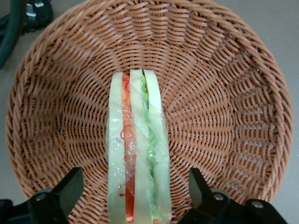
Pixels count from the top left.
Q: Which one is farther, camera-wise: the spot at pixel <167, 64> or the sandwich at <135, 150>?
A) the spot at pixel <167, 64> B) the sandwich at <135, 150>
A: A
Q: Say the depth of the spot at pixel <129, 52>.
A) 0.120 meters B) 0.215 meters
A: B
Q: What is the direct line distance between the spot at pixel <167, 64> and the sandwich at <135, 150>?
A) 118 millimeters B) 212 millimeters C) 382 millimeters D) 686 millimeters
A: A
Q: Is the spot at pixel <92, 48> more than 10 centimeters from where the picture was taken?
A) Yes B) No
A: A
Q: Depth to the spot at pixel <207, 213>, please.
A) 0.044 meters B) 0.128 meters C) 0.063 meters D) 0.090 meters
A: D
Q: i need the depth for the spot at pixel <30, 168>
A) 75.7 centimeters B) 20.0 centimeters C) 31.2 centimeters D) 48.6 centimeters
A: B
